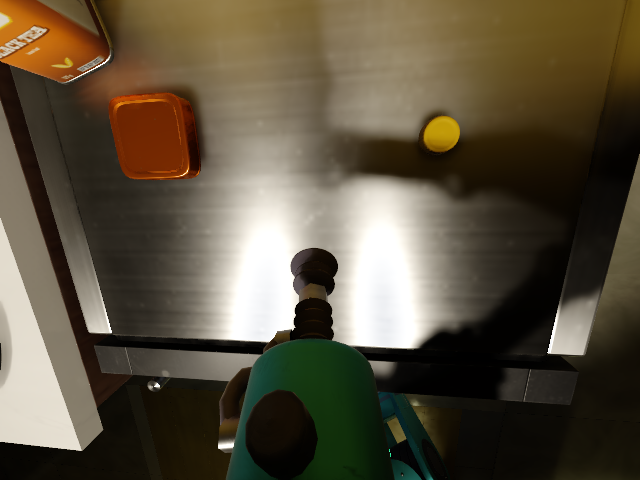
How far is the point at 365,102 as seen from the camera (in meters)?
0.215

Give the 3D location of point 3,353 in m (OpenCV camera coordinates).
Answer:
(-0.404, 0.145, 0.302)

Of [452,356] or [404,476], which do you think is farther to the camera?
[404,476]

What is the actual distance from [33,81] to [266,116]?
0.819 feet

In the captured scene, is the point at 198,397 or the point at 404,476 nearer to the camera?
the point at 404,476

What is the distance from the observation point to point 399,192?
0.757ft

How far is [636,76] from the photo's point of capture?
19.0 cm

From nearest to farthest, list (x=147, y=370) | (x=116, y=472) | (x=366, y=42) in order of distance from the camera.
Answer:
1. (x=366, y=42)
2. (x=147, y=370)
3. (x=116, y=472)

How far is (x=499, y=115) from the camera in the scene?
0.677 feet

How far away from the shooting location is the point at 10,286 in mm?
274

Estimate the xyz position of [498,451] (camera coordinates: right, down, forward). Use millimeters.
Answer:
(1009, 1196, 1338)

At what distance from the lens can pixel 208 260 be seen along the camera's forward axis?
27.1cm

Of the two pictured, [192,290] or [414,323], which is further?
[192,290]

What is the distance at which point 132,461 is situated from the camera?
171.0 centimetres

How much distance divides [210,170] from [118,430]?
236.4 centimetres

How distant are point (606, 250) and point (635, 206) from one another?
4.230 feet

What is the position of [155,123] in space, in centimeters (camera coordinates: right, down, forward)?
(-15.6, -11.0, 22.4)

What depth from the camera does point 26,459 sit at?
1845 millimetres

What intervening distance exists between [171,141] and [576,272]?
41.1 centimetres

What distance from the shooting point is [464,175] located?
221 millimetres

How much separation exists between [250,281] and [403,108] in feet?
0.770

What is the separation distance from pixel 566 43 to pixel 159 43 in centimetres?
35.1

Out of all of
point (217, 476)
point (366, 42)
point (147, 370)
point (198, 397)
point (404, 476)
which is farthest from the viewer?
point (217, 476)
